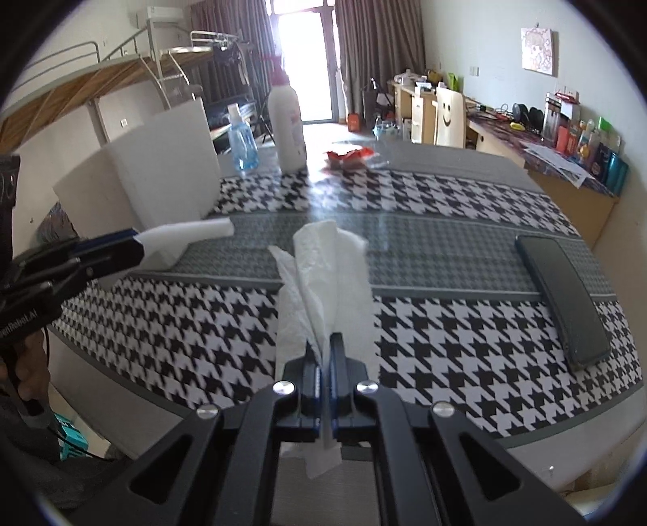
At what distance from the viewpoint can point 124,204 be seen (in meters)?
0.176

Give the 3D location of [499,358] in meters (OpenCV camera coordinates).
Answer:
(0.132, 0.063, 0.145)

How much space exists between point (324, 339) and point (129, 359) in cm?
20.3

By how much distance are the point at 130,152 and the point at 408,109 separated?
261.6 centimetres

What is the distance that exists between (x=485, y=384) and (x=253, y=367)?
0.550ft

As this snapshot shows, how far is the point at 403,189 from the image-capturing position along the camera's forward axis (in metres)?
0.312

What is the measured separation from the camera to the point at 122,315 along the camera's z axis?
0.209 meters

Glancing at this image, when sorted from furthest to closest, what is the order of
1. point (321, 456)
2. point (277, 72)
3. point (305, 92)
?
point (305, 92) → point (277, 72) → point (321, 456)

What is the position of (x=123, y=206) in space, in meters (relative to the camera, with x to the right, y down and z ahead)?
(-0.197, -0.068, 0.178)

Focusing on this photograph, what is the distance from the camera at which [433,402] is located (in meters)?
0.135

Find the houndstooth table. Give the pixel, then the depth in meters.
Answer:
[445, 335], 0.167 meters

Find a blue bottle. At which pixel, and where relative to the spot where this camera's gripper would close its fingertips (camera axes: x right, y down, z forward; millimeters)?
(241,138), offset (-149, -283, 252)

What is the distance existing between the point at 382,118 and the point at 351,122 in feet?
1.827

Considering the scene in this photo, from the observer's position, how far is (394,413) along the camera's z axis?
0.212ft

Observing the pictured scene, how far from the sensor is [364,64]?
2.456 m

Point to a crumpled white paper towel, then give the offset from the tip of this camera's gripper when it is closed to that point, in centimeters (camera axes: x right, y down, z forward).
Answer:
(323, 274), offset (-0.1, -3.7, -0.5)

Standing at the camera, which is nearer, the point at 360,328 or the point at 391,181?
the point at 360,328

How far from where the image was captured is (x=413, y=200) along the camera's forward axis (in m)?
0.291

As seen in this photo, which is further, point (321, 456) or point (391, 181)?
point (391, 181)

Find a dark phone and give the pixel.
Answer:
(561, 299)

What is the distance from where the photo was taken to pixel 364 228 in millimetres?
261
